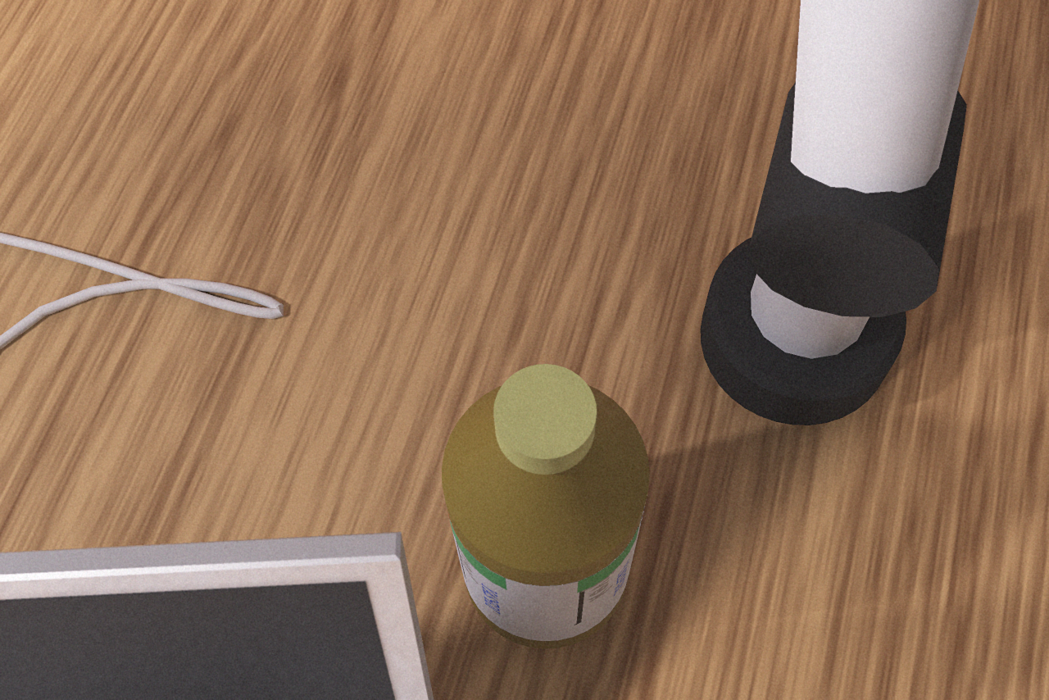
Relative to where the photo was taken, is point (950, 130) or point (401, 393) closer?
point (950, 130)

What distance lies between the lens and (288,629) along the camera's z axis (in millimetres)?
292

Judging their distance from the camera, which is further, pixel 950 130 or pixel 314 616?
pixel 950 130

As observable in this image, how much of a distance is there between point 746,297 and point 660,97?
142 millimetres

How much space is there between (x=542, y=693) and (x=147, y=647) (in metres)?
0.210

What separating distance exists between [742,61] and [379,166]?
195 millimetres

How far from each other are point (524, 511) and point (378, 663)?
0.073 m

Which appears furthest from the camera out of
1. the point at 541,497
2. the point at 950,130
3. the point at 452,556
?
the point at 452,556

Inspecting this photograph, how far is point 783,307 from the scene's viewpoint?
46.8 cm

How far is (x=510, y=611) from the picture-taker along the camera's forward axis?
42.7 cm

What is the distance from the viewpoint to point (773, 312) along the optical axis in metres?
0.476

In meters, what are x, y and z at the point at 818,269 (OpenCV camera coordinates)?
(0.103, -0.028, 0.411)

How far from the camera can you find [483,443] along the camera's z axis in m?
0.366

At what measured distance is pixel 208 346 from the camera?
538 mm

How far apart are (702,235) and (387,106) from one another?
0.174 meters

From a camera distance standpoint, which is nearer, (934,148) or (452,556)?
(934,148)

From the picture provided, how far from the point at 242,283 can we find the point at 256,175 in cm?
6.1

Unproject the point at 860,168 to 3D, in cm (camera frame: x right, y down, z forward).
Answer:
(10.7, -5.8, 37.2)

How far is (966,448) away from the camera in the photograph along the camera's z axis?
51.0 cm

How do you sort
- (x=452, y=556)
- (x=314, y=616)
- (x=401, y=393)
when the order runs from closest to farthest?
(x=314, y=616), (x=452, y=556), (x=401, y=393)

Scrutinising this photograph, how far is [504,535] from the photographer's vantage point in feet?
1.203

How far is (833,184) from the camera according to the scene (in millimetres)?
384

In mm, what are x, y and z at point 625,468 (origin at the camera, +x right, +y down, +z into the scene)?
(32, 38, 372)
